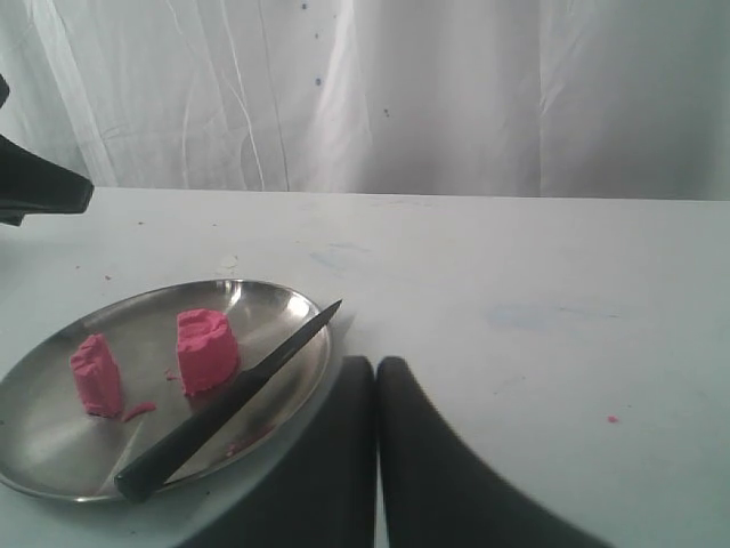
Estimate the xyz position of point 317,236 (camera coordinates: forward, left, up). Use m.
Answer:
(0.680, 0.056, 0.017)

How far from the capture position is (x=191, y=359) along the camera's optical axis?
0.417 metres

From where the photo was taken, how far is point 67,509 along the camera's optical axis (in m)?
0.341

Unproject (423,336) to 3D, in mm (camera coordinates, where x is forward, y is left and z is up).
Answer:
(474, -51, -72)

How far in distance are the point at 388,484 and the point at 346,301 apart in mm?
469

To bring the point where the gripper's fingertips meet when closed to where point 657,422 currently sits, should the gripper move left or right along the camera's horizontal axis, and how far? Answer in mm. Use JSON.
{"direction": "right", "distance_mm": 191}

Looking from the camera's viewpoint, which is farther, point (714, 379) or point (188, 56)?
point (188, 56)

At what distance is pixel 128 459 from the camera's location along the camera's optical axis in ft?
1.217

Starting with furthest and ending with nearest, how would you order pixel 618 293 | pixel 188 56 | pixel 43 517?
1. pixel 188 56
2. pixel 618 293
3. pixel 43 517

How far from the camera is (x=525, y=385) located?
410 mm

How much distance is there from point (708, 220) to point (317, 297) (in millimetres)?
441

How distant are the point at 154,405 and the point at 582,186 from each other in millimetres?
617

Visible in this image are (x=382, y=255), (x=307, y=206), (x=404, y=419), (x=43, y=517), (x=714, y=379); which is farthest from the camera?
(x=307, y=206)

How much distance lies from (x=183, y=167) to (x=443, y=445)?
3.295 feet

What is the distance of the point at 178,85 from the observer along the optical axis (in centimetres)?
94.4

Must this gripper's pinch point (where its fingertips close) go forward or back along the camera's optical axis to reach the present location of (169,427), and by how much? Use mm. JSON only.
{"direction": "forward", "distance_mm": 273}

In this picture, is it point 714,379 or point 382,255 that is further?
point 382,255

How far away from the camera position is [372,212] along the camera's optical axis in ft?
2.413

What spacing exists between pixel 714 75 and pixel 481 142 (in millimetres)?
284

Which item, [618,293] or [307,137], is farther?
[307,137]

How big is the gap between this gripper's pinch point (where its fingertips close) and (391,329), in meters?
0.371

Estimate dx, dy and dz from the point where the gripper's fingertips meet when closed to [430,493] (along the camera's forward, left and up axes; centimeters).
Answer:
(-5.3, -0.8, 0.3)

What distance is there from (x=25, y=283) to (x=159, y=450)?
397 millimetres

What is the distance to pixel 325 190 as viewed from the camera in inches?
36.37

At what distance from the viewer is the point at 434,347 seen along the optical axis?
460 millimetres

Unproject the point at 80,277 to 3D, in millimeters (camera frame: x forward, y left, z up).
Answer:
(630, 315, -31)

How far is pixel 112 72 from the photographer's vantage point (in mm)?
979
